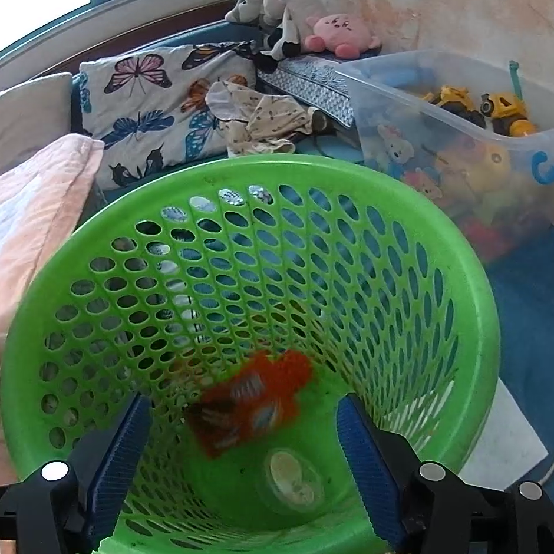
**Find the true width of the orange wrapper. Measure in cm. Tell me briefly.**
The orange wrapper has a width of 7.1 cm.

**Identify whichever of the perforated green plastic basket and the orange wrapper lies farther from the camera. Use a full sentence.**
From the camera's viewpoint, the farther of the perforated green plastic basket and the orange wrapper is the orange wrapper.

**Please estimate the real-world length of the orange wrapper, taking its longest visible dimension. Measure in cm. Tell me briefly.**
At its longest, the orange wrapper measures roughly 14.2 cm.

